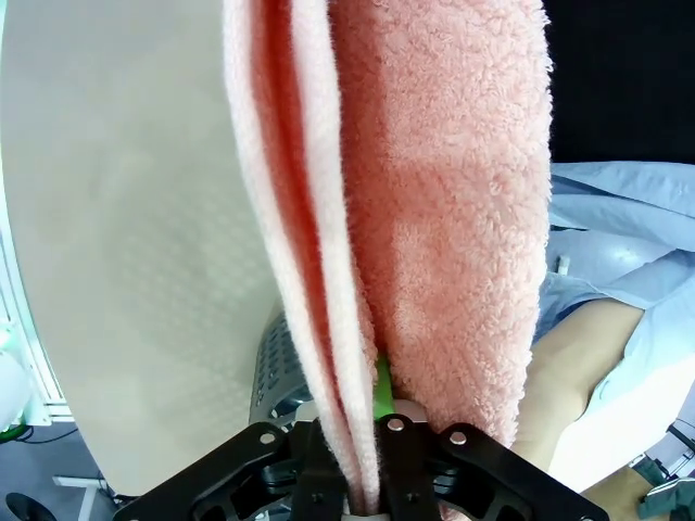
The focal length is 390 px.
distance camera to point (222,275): 47.8 centimeters
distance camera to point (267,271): 49.3 centimeters
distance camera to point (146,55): 36.8 centimeters
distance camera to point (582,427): 85.3 centimeters
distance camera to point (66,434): 141.8 centimeters
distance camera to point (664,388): 96.9 centimeters
